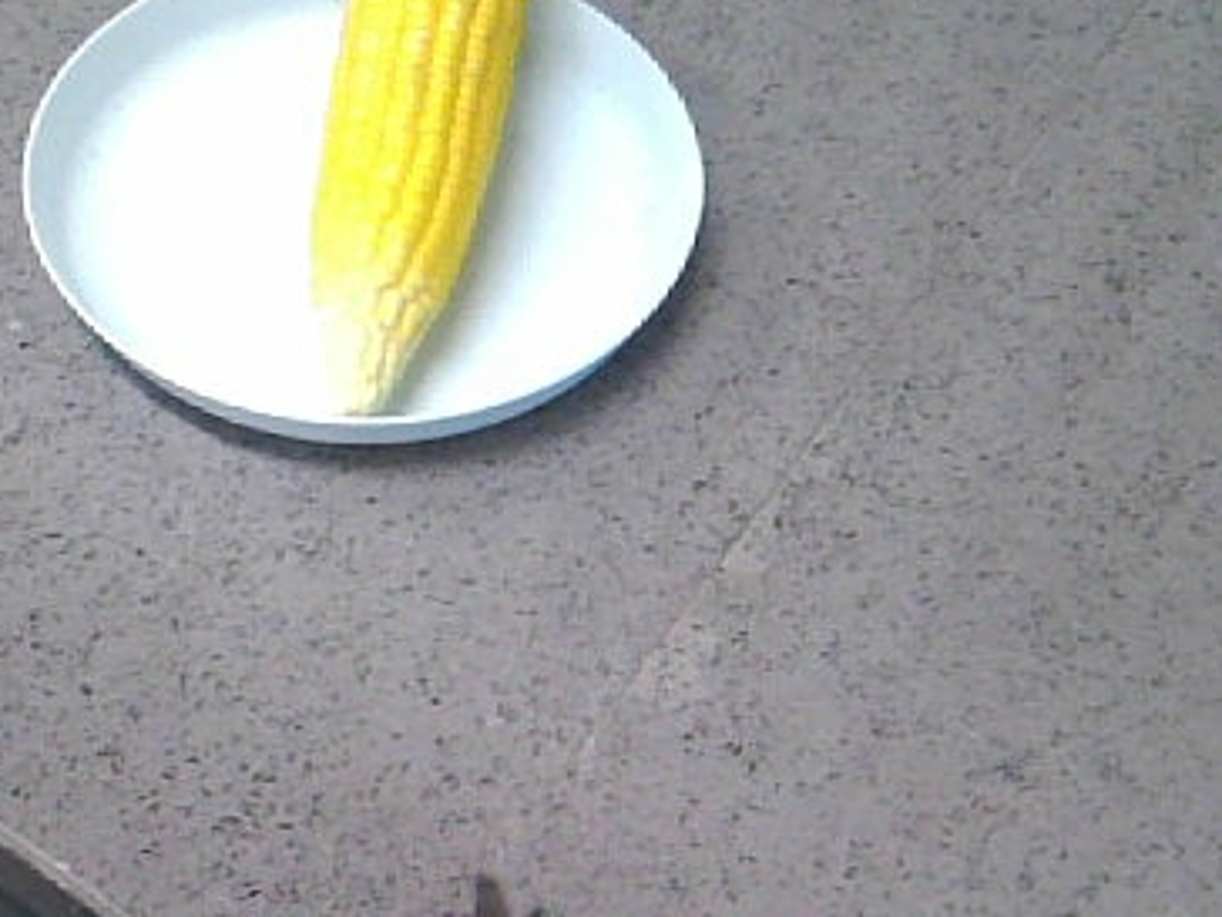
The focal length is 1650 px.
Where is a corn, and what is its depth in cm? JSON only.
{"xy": [434, 25], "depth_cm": 43.0}
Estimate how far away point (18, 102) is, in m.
0.488
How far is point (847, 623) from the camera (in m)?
0.402
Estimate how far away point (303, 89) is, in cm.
48.8
